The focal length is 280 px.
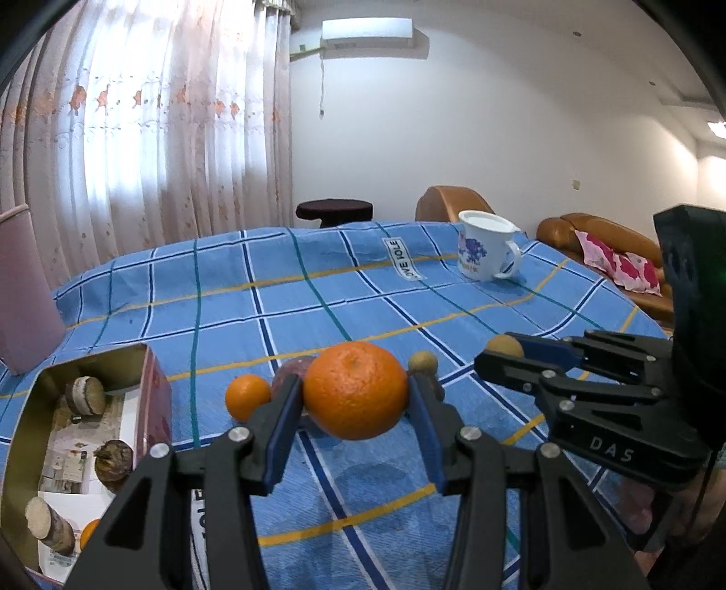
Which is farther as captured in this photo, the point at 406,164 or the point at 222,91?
the point at 406,164

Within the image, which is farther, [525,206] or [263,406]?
[525,206]

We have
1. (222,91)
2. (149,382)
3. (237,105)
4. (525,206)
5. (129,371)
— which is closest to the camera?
(149,382)

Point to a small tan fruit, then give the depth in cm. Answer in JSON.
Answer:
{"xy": [424, 362], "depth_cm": 21.8}

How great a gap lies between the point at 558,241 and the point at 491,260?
2242 mm

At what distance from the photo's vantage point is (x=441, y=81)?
1.741m

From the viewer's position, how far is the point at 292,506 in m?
0.129

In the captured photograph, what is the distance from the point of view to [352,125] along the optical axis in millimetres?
2085

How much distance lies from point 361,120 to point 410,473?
261.1 centimetres

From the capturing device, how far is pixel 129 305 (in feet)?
0.993

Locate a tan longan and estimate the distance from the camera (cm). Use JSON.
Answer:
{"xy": [506, 346], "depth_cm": 14.6}

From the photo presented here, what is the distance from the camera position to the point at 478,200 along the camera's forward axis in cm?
131.7

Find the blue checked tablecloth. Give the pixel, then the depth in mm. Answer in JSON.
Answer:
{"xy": [316, 289], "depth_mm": 364}

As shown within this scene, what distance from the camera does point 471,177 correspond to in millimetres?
2158

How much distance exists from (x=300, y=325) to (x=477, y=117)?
8.563 ft

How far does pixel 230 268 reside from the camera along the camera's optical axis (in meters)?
0.366

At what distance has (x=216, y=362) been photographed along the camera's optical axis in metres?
0.234

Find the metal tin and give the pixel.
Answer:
(26,409)

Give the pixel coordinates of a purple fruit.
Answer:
(292, 370)

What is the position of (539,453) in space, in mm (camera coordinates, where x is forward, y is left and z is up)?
(61, -55, -43)

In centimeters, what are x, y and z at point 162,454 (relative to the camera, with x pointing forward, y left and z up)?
(6.0, 5.8, -4.4)

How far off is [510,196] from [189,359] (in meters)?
2.762
